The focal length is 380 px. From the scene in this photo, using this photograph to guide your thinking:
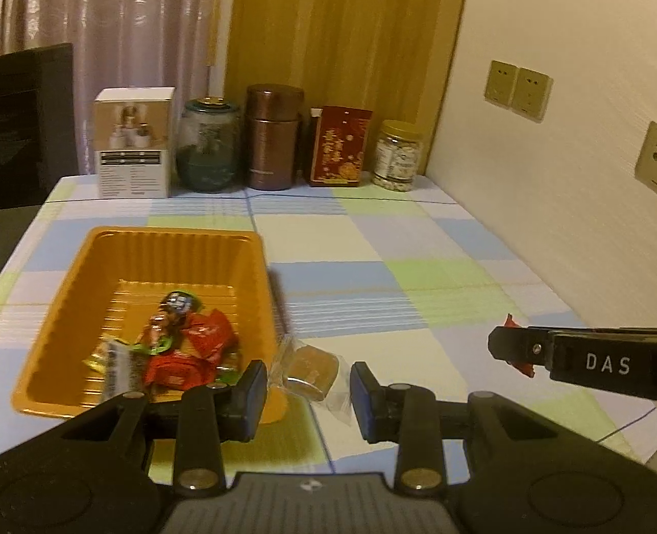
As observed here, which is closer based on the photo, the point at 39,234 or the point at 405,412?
the point at 405,412

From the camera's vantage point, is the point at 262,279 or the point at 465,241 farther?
the point at 465,241

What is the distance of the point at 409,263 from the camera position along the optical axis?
1.875 feet

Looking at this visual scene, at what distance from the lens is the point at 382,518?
0.165 ft

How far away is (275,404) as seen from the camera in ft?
0.842

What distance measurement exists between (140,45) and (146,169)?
3.285 feet

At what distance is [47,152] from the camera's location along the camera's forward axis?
2.168ft

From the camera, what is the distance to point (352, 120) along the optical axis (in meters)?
0.694

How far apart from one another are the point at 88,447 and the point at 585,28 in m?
0.743

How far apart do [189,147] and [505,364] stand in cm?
59.9

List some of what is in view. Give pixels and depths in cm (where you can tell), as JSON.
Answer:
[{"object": "glass jar", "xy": [208, 145]}, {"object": "white box", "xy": [133, 142], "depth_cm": 54.9}, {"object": "brown canister", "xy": [271, 138], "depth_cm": 66.2}, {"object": "small jar", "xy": [398, 156], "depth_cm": 76.5}, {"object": "orange tray", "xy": [64, 286], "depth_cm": 30.6}, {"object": "red box", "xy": [340, 145], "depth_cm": 71.7}]

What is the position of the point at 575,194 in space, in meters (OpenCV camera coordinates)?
(0.407, -0.120, 0.526)

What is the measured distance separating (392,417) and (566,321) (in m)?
0.546

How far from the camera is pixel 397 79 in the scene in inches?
30.11

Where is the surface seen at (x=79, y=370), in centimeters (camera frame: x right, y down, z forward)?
(-23.0, 9.6, 29.0)

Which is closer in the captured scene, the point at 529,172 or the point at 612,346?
the point at 612,346

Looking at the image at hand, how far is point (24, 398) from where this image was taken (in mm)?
200

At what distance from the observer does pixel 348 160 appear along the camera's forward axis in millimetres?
742
